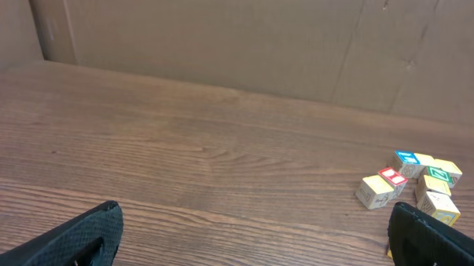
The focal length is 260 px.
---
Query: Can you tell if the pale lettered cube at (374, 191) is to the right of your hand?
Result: Yep
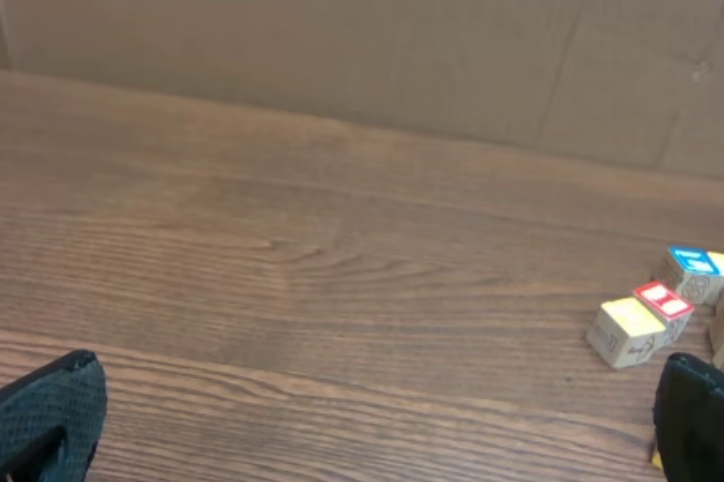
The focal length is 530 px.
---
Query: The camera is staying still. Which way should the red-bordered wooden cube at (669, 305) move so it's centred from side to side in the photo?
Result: left
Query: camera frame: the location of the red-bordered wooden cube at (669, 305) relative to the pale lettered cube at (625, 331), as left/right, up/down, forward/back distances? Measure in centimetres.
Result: 4.2 to the right, 1.0 up and 2.6 forward
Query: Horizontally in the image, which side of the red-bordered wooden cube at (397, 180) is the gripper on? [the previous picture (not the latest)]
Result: left
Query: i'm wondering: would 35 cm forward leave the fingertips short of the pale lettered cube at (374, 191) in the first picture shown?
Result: Nope
